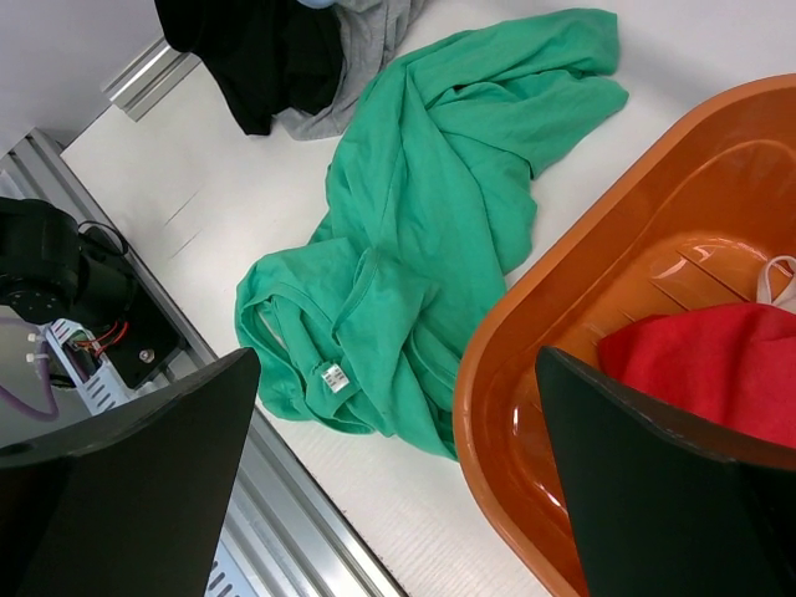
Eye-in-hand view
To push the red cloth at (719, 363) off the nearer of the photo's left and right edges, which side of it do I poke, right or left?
left
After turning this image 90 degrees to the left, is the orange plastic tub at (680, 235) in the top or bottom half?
top
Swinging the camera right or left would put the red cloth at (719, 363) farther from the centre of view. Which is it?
left
